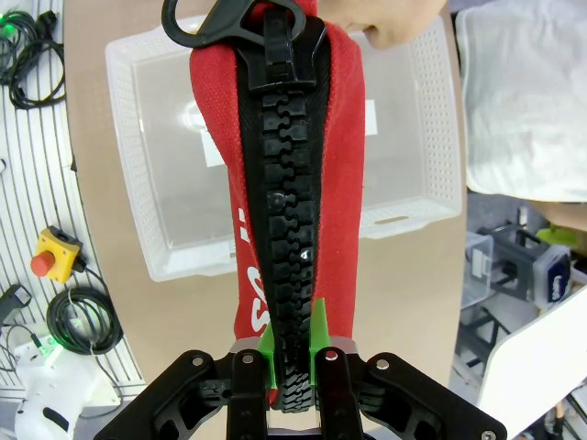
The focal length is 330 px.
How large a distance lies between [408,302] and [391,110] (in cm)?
32.5

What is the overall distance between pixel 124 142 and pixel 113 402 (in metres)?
0.612

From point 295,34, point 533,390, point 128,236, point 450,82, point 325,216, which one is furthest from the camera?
point 533,390

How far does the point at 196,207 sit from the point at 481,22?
549 millimetres

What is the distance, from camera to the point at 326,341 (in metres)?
0.113

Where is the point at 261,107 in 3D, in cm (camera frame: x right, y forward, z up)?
(-0.9, 8.9, 3.3)

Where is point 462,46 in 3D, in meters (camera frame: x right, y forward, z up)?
(0.300, 0.477, 0.320)

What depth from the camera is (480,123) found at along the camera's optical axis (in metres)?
0.505

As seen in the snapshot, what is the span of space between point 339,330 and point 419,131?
0.405 meters

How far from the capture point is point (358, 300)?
0.525m

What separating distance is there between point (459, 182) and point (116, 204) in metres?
0.476

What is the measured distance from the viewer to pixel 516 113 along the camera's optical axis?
0.421 meters

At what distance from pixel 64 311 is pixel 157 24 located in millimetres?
538

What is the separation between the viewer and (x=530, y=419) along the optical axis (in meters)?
0.865

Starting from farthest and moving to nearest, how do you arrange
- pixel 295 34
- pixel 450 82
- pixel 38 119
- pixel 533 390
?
pixel 533 390
pixel 38 119
pixel 450 82
pixel 295 34

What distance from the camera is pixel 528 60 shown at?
0.364 meters

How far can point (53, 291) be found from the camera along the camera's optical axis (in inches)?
20.88

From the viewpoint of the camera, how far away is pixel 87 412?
0.590m

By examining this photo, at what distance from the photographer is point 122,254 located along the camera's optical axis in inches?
16.76

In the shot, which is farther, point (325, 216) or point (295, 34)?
point (325, 216)

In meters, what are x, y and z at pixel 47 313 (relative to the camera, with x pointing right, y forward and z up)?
(-0.486, 0.510, -0.171)

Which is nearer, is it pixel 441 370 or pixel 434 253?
pixel 434 253

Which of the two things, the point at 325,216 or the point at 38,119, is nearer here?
the point at 325,216
